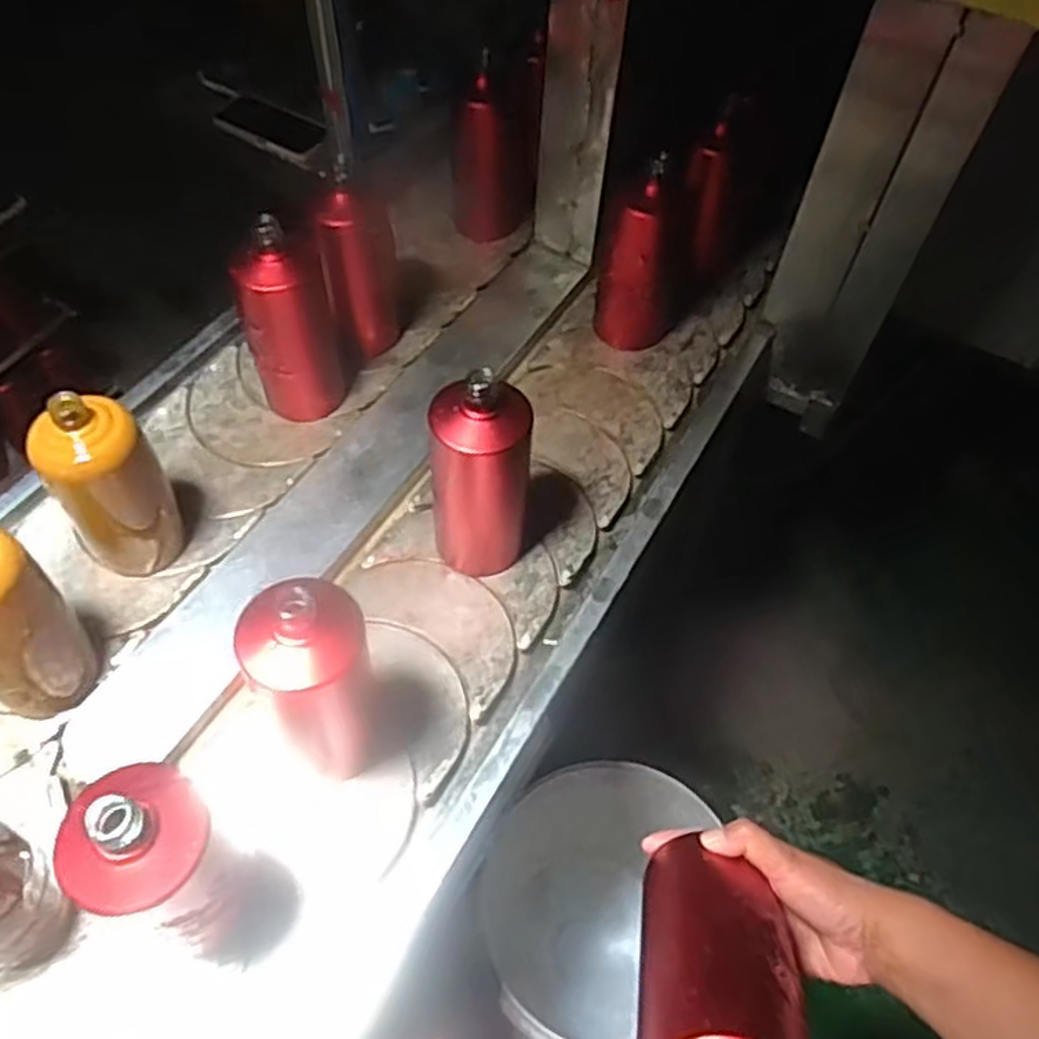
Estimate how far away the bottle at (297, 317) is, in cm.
82.3
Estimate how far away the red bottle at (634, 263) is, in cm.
89.7
